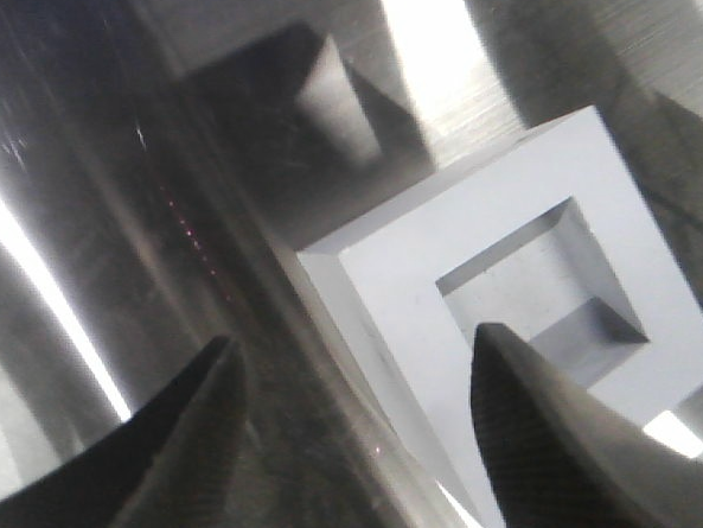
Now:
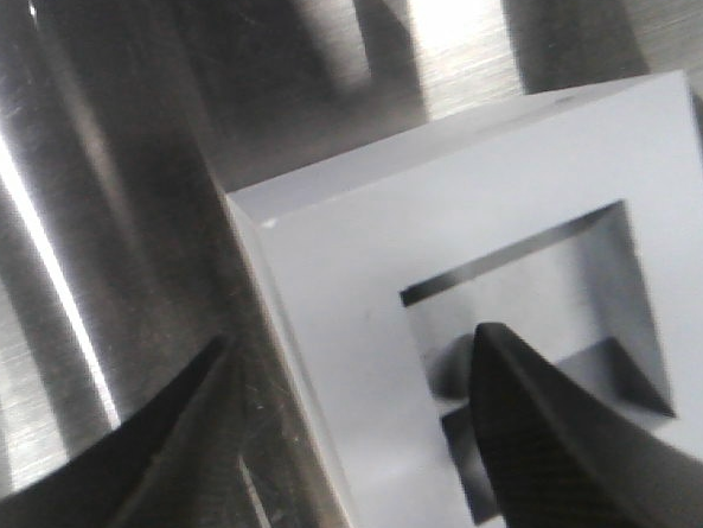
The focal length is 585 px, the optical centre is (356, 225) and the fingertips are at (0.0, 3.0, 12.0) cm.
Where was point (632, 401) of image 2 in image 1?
[618, 339]
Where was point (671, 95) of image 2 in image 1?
[589, 123]
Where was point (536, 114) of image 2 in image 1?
[504, 152]
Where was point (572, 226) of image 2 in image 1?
[545, 221]
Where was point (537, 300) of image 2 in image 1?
[534, 279]
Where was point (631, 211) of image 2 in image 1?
[579, 203]
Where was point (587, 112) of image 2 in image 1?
[536, 144]
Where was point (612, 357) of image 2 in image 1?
[598, 310]
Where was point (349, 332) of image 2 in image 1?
[407, 314]
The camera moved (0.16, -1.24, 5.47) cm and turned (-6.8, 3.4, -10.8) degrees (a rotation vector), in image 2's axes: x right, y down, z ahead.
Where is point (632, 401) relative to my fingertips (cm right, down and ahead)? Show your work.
Same point in image 1: (618, 339)
Lens distortion: small
With the camera's turn undone = (618, 339) rotated by (6.8, -3.4, 10.8) degrees = (555, 308)
Shift in y = 308 − 401 = -93 px
Pixels from centre = 308 − 225 = 83 px
Depth = (focal length × move down − pixels from centre × move ahead) ÷ shift = (585 × (-1.24) − 83 × 5.47) ÷ (-93) = (-725.4 − 454.01) ÷ (-93) = -1179.41 ÷ (-93) = 12.7 cm
Right of the camera = (x − centre x) × depth ÷ focal length = (632 − 356) × 12.7 ÷ 585 = 6.0 cm
Down from the camera = (y − centre y) × depth ÷ focal length = (401 − 225) × 12.7 ÷ 585 = 3.8 cm
From the fingertips = (right, down, depth) − fingertips = (6.0, 3.8, 12.7) − (0.0, 3.0, 12.0) = (6.0, 0.8, 0.7) cm
Would closing now pinch that exact spot? no
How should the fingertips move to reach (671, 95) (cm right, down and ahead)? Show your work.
Same point in image 1: (589, 123)
Lens distortion: small
With the camera's turn undone = (589, 123) rotated by (6.8, -3.4, 10.8) degrees = (576, 96)
Shift in x = 576 − 671 = -95 px
Pixels from centre = 576 − 356 = 220 px
Depth = (focal length × move right − pixels from centre × move ahead) ÷ shift = (585 × 0.16 − 220 × 5.47) ÷ (-95) = (93.6 − 1203.4) ÷ (-95) = -1109.8 ÷ (-95) = 11.7 cm
Right of the camera = (x − centre x) × depth ÷ focal length = (671 − 356) × 11.7 ÷ 585 = 6.3 cm
Down from the camera = (y − centre y) × depth ÷ focal length = (95 − 225) × 11.7 ÷ 585 = -2.6 cm
From the fingertips = (right, down, depth) − fingertips = (6.3, -2.6, 11.7) − (0.0, 3.0, 12.0) = (6.3, -5.6, -0.3) cm
Would closing now pinch that exact spot? no
